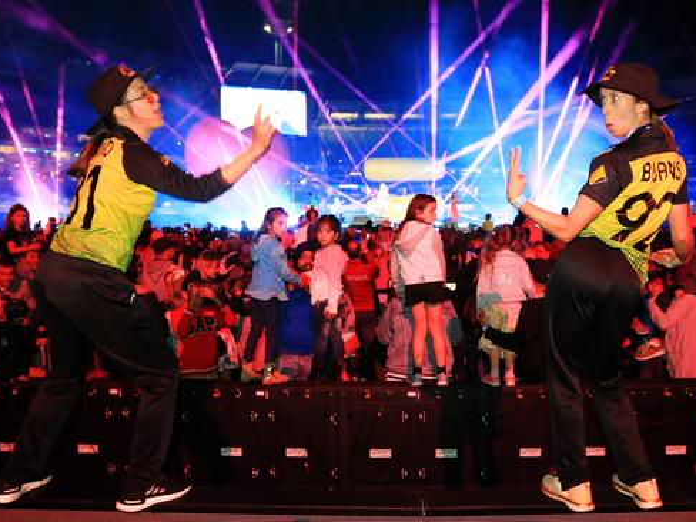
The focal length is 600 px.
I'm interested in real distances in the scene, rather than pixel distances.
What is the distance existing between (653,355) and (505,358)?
1.59 metres

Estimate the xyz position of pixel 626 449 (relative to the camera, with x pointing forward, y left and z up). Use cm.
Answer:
(334, -157, -107)

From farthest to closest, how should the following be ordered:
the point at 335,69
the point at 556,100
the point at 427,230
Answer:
the point at 335,69, the point at 556,100, the point at 427,230

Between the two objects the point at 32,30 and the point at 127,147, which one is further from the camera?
the point at 32,30

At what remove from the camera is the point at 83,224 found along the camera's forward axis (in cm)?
342

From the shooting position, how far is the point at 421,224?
661cm

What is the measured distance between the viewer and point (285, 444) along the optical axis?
16.4ft

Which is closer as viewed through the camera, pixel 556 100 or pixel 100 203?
pixel 100 203

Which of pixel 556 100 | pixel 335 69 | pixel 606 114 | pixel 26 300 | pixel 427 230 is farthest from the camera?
pixel 335 69

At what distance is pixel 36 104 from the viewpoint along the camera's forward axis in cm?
3638

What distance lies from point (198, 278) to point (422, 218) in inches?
102

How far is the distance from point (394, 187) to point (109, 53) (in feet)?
69.8

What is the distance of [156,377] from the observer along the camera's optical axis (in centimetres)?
355

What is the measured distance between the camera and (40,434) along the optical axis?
368cm

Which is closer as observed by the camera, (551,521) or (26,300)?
(551,521)

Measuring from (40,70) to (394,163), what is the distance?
950 inches

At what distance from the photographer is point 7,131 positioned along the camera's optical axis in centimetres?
3517

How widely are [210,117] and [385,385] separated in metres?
37.6

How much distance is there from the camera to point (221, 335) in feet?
23.0

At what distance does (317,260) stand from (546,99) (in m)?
39.7

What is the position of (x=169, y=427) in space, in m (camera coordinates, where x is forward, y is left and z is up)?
(3.64, 1.06, -0.99)

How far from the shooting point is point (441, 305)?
6.68 meters

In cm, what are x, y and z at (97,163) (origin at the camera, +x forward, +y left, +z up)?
(346, 141, 55)
